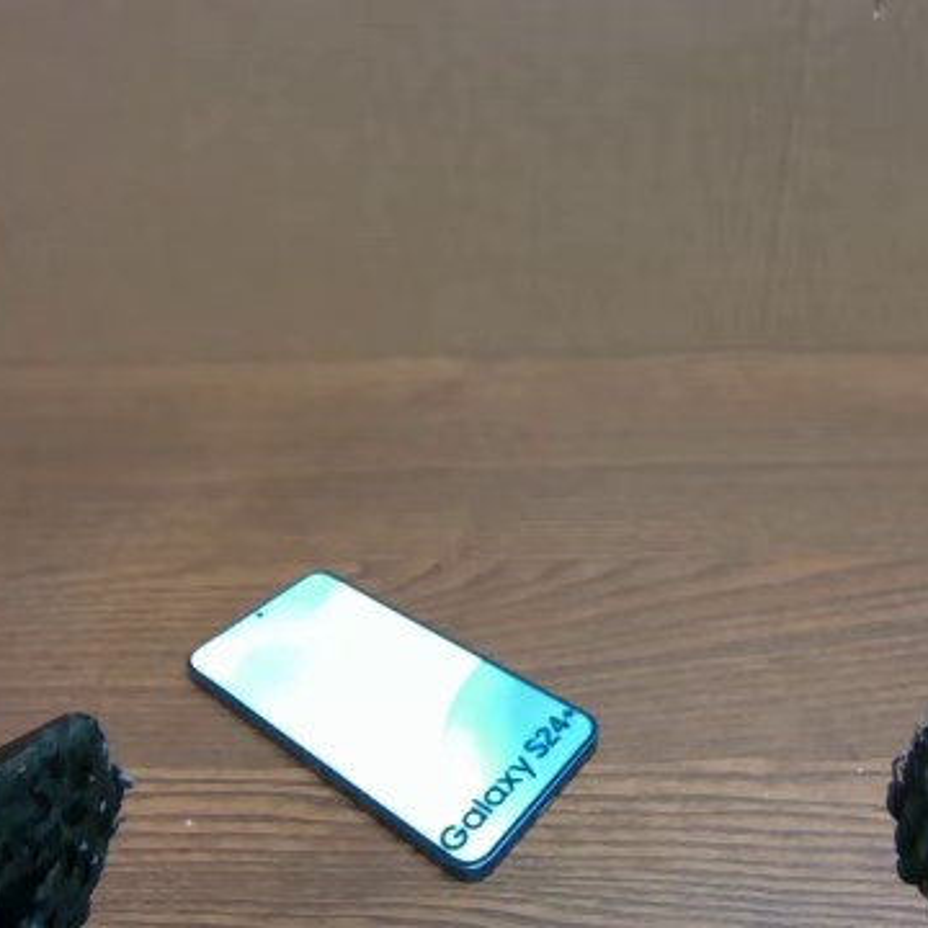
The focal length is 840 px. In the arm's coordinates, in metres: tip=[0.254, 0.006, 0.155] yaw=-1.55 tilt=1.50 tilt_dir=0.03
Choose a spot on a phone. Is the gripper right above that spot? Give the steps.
Phone: pixel (436, 735)
Spot straight below the gripper: below the image
Gap right in the image ~ -0.032 m
Gap up in the image ~ 0.145 m
Image right, in the arm's axes = (cos(yaw), sin(yaw)) = (cos(-1.55), sin(-1.55)) = (0.021, -1.000)
Image up, in the arm's axes = (-sin(yaw), cos(yaw)) = (1.000, 0.021)
Move = gap right * image right + gap up * image up = -0.032 * (0.021, -1.000) + 0.145 * (1.000, 0.021) = (0.144, 0.035) m
New position = tip + move = (0.254, 0.006) + (0.144, 0.035) = (0.398, 0.041) m
Length of the move = sqrt(0.144**2 + 0.035**2) = 0.148 m
Lined up (within 0.02 m)? 0.148 >= 0.02, so no
